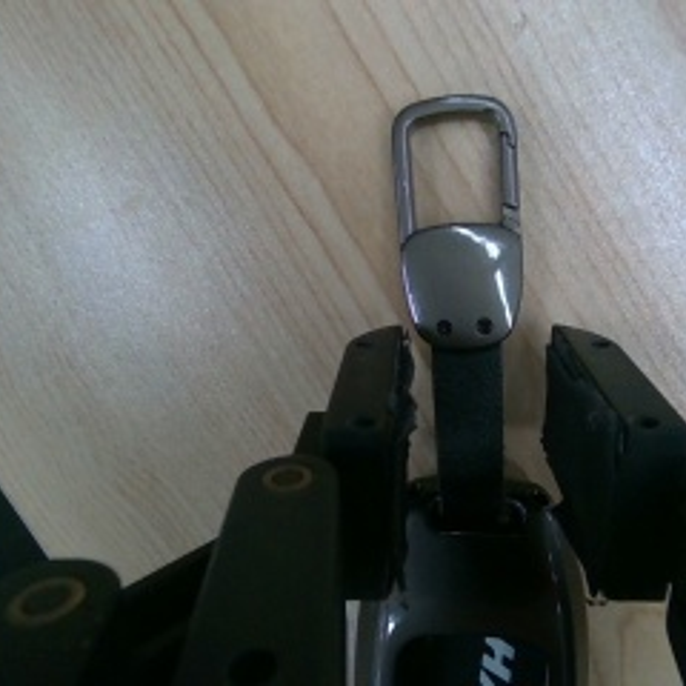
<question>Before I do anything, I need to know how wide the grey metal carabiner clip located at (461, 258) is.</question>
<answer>2.1 cm</answer>
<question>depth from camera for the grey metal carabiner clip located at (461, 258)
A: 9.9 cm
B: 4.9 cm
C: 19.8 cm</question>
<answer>A</answer>
